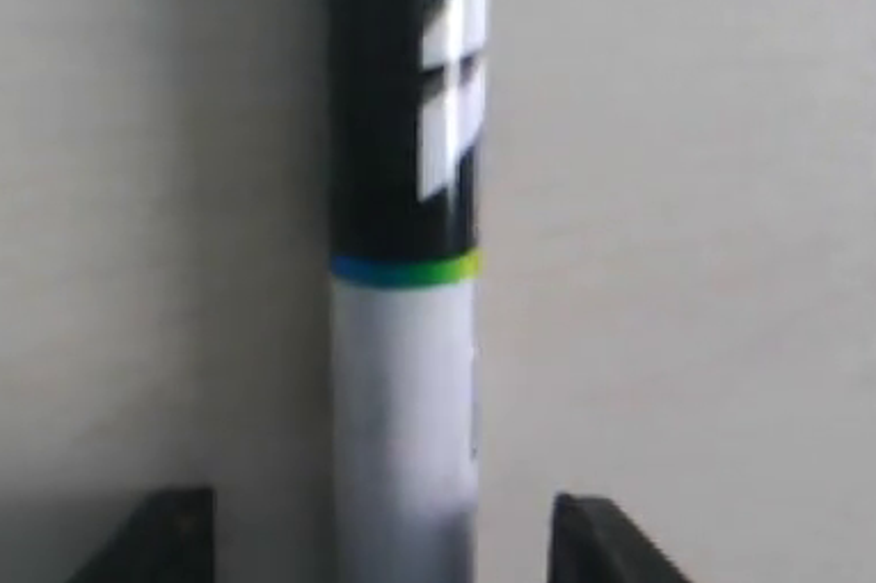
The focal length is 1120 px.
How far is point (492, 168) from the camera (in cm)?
11.7
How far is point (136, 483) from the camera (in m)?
0.12
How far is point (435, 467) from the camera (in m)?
0.11
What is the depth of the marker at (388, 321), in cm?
11.0
